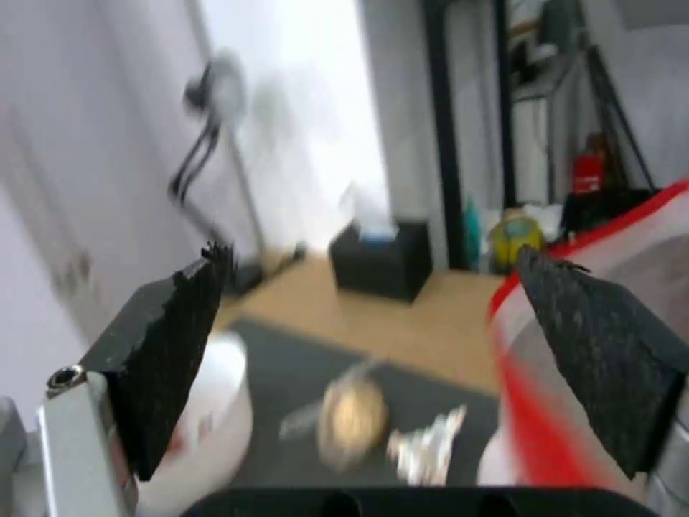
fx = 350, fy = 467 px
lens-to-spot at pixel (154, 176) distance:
120.9 cm
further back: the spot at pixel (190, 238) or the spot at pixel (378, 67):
the spot at pixel (190, 238)
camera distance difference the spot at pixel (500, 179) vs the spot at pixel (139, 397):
127.2 cm
